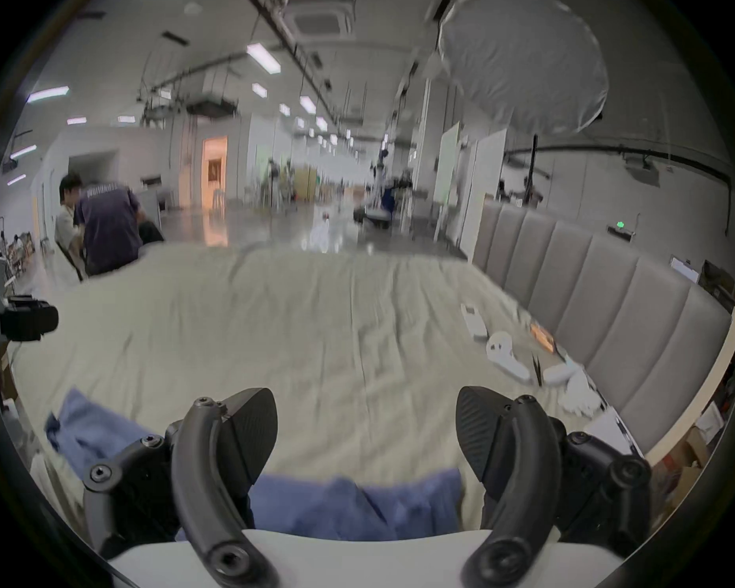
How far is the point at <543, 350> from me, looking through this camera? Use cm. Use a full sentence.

The camera is separated from the point at <543, 350> by 47.0 centimetres.

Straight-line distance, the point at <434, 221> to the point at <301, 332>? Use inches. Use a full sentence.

A string stretched from the point at <434, 221> to the point at <301, 332> would measure 195.7 inches.

